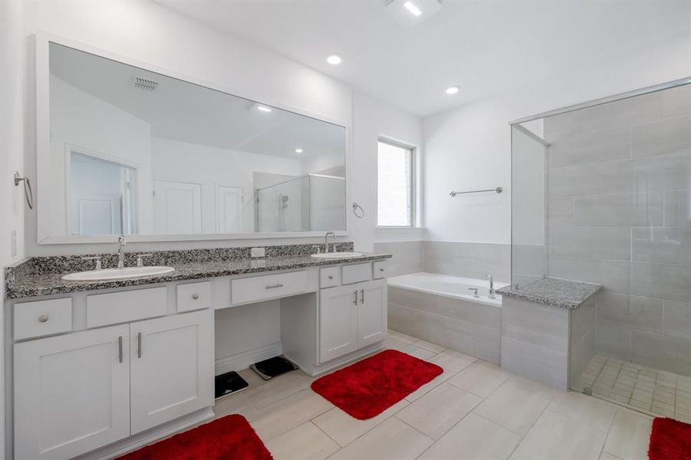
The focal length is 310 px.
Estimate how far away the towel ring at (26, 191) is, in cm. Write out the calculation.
Opposite edges: (14, 173), (33, 205)
True size ≈ 18.9 cm
Size in pixels = √((33 - 14)² + (205 - 173)²) = 37 px
Distance = focal length · true size / size in pixels = 310 · 18.9 / 37 = 158.4 cm
